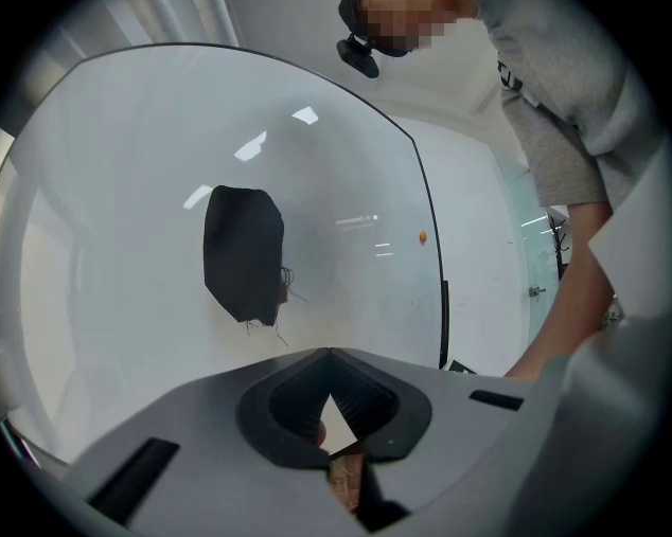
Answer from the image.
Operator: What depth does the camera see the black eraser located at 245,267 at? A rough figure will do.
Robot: Around 13 centimetres
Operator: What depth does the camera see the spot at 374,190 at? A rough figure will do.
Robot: Around 32 centimetres
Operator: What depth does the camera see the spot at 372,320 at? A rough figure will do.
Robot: Around 27 centimetres
